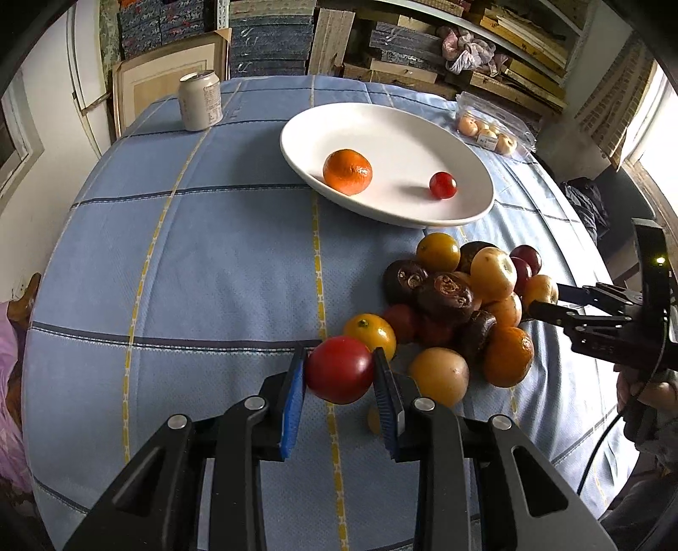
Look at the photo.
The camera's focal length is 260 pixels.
Depth reading at the surface at (442, 93) (cm)?
About 101.6 cm.
Quick sanity check: the surface at (320, 314) more than 10 cm out from the camera?
Yep.
Which is nearer in depth, the surface at (279, 153) or the surface at (250, 429)?
The surface at (250, 429).
what depth is the surface at (215, 491) at
Measure in cm.
About 4.2 cm.
For this image, determine the depth of the surface at (367, 409). Measure in cm.
About 16.2 cm.
